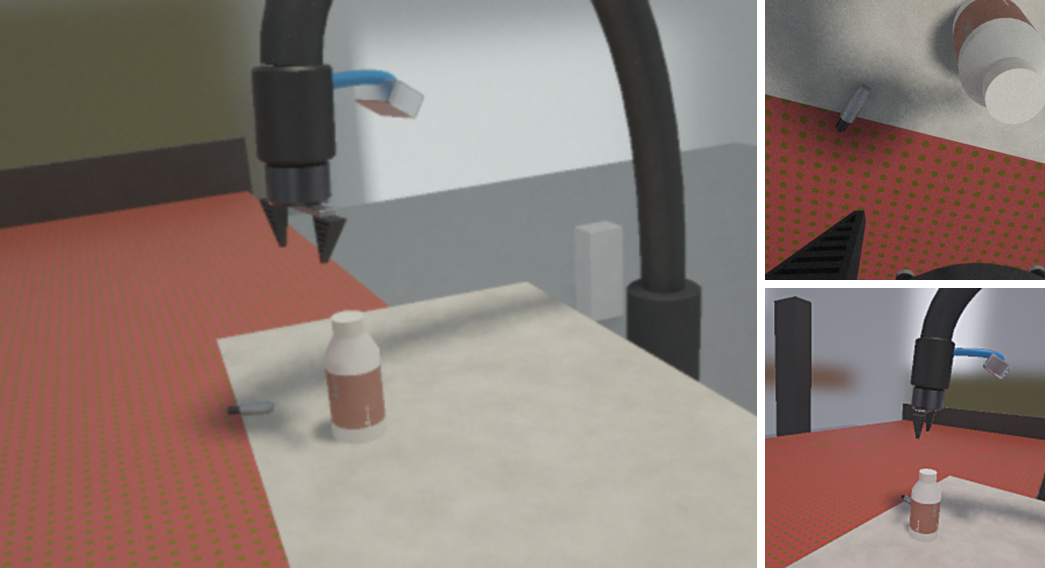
**Question:** Guess how far the bottle seen at (1001, 59) is from the lens. In cm, please. Leave out the unit.
**Answer:** 19.1

**Question:** Who's farther from the camera here, the plug seen at (853, 106) or pixel (782, 225)?
**Answer:** pixel (782, 225)

**Question:** how far away is pixel (807, 167) from the camera in this shot
In cm, please. Leave out the unit.
**Answer:** 36.3

**Question:** Estimate depth: pixel (838, 250). In cm, please. Leave out the unit.
**Answer:** 13.3

**Question:** In this picture, how far from the camera is pixel (791, 222)? In cm, please. Leave out the unit.
**Answer:** 40.3

**Question:** If you stretched a string from the plug seen at (853, 106) straight to pixel (980, 228), how long would it be? In cm, please. Leave out the unit.
**Answer:** 18.6

**Question:** Estimate the distance from the camera to pixel (787, 197). In cm, please. Leave out the unit.
**Answer:** 38.4

**Question:** How far away from the viewer does pixel (980, 228) sit? In cm, please. Leave out the unit.
**Answer:** 39.3

